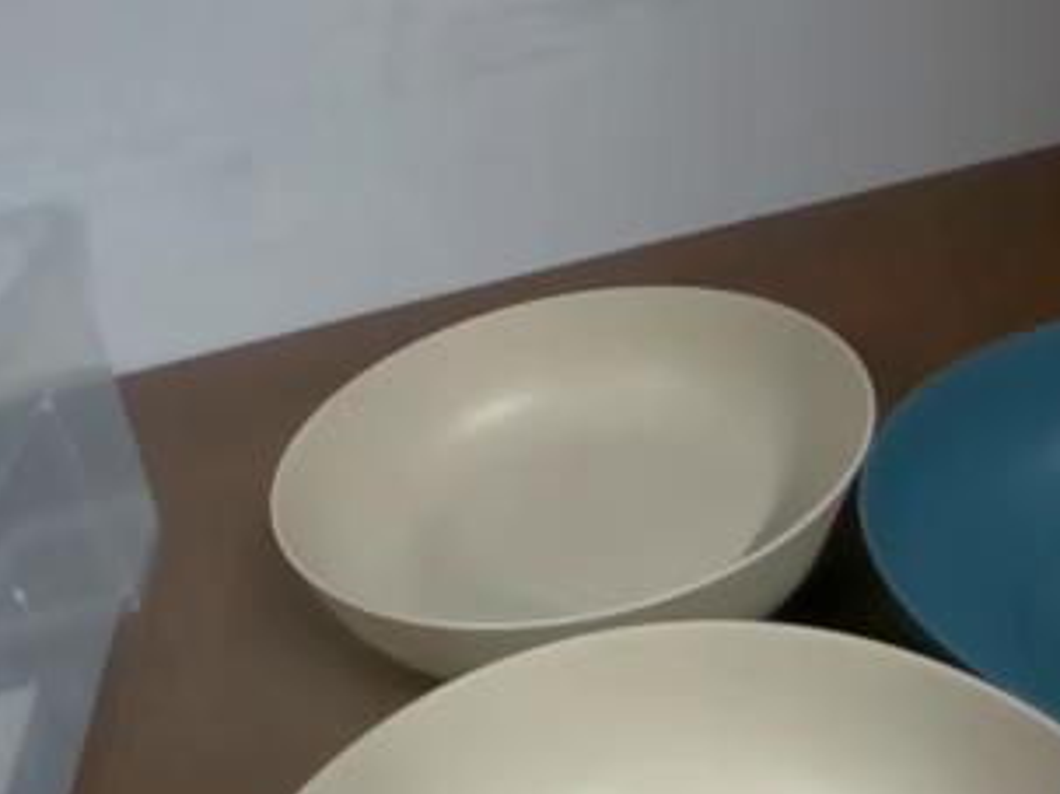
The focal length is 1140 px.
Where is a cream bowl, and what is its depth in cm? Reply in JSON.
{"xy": [571, 473], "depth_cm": 44.3}
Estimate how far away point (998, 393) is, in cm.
35.6
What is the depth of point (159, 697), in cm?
38.6
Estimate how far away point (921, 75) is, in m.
0.592
